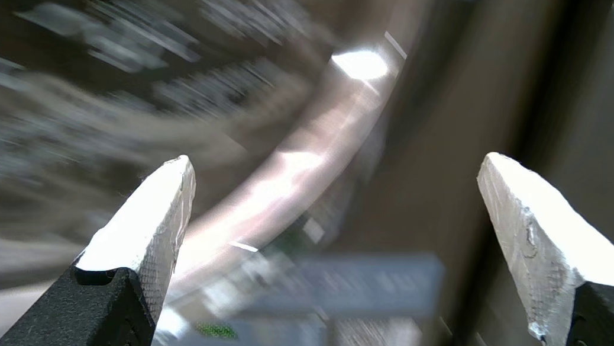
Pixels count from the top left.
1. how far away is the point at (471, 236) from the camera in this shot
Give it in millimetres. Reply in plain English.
The depth of the point at (471, 236) is 394 mm.
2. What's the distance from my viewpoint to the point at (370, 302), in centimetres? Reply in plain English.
Along the camera's viewing axis, the point at (370, 302) is 44.9 cm out.
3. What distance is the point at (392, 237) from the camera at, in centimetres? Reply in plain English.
From where the picture was taken, the point at (392, 237) is about 39.2 cm away.
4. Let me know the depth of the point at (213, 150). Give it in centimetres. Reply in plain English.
The point at (213, 150) appears at a camera distance of 39.2 cm.
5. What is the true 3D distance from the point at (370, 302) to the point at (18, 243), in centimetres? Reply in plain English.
From the point at (370, 302) to the point at (18, 243) it is 41.5 cm.
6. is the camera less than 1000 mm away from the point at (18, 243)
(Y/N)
Y
